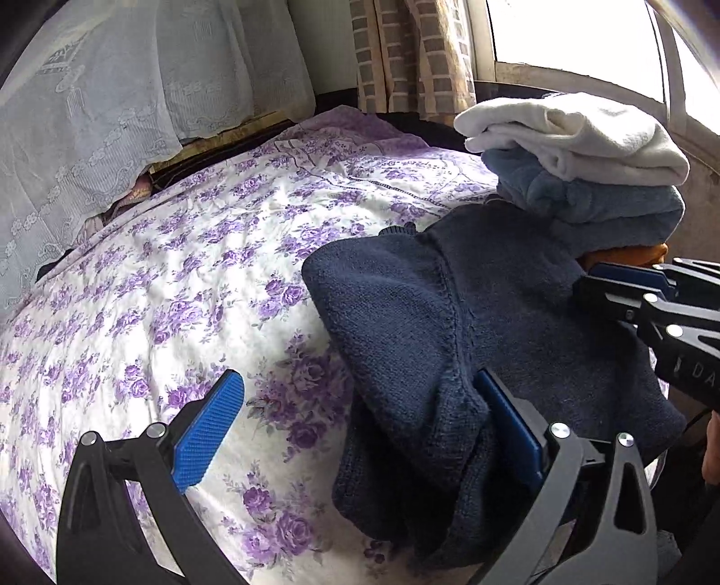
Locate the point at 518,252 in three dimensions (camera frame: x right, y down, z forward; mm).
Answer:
(100, -27, 149)

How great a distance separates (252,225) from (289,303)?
7.15 inches

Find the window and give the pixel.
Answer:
(572, 32)

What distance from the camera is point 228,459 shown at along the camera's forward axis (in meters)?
0.122

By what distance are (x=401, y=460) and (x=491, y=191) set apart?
34.9 cm

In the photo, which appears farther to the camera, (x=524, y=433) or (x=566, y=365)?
(x=566, y=365)

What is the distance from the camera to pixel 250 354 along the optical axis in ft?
0.576

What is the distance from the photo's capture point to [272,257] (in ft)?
0.868

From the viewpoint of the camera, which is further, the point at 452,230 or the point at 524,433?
the point at 452,230

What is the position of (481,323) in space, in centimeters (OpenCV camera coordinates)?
(6.1, 1.4, 12.5)

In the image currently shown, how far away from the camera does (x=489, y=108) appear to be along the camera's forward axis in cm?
18.2

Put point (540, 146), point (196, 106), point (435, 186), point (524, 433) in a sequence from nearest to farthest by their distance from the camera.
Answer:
point (524, 433) → point (540, 146) → point (435, 186) → point (196, 106)

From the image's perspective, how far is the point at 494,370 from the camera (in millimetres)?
106

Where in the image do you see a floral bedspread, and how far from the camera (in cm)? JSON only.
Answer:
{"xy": [179, 269], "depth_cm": 28.2}

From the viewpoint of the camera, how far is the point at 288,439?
130 millimetres

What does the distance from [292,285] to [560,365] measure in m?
0.198

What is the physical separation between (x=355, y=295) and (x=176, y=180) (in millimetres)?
709

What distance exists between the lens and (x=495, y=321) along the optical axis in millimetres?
124

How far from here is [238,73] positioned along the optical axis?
525mm
